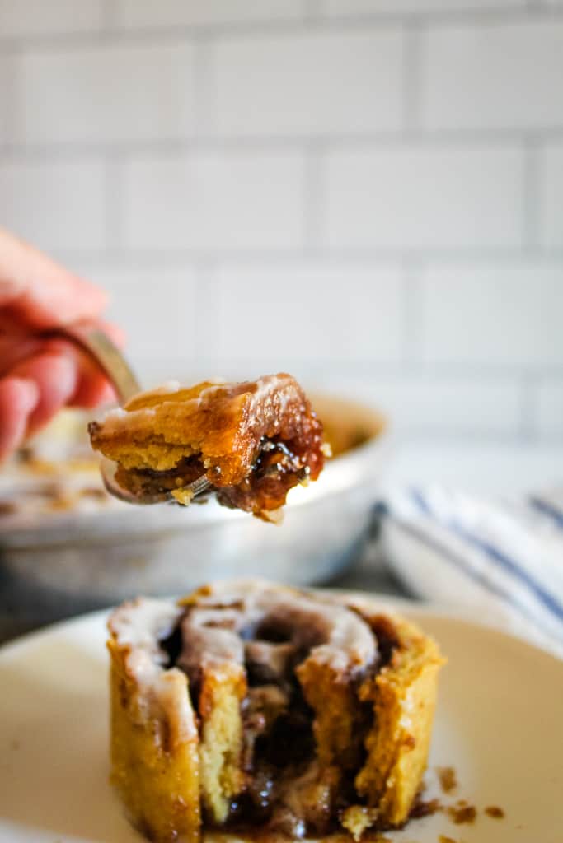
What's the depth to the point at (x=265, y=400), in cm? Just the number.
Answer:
24.9
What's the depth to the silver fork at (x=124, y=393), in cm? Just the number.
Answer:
31.0
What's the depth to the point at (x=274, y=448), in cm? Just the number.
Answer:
25.6
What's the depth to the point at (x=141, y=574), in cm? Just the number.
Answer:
32.8
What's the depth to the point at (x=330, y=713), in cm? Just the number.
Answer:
27.1
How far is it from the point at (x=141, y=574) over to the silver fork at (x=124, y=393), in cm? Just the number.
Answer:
4.7
